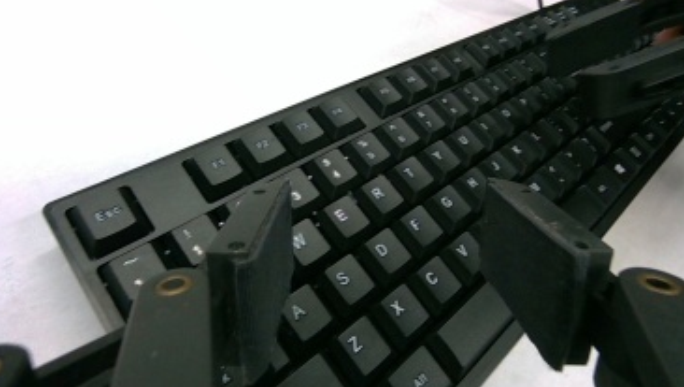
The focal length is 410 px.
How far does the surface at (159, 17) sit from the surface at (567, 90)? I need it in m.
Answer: 0.231 metres
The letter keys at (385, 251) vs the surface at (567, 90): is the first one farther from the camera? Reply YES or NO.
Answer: NO
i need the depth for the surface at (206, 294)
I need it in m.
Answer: 0.066 metres
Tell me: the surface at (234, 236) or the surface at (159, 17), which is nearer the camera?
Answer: the surface at (234, 236)
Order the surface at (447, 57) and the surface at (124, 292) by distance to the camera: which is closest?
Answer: the surface at (124, 292)
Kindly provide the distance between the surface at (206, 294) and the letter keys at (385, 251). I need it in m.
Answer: 0.090 metres
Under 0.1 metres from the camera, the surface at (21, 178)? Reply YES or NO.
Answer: NO
